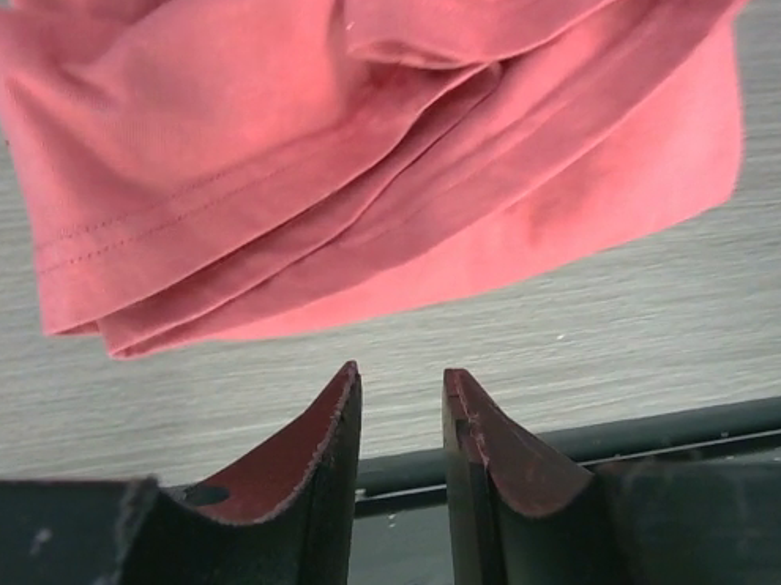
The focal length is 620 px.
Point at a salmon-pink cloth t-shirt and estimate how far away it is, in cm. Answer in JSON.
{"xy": [280, 125], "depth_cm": 17.7}
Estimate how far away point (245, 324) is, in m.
0.185
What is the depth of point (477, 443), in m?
0.094
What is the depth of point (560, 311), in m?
0.291
